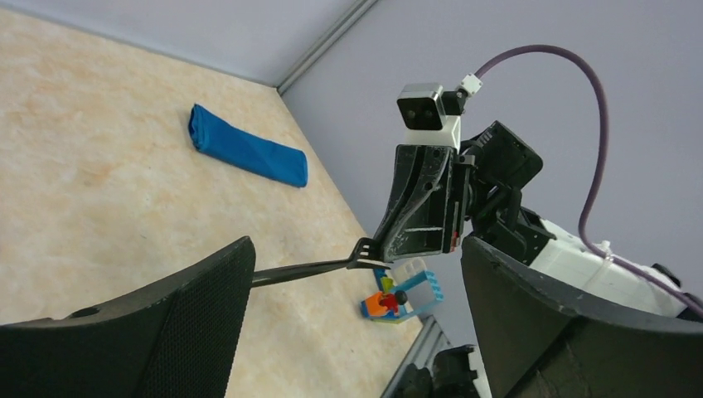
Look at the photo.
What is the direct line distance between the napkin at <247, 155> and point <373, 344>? 40.9 centimeters
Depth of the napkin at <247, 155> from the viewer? 64.2 centimeters
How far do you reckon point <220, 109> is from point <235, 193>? 20.7 centimeters
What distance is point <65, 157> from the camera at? 40.0 centimeters
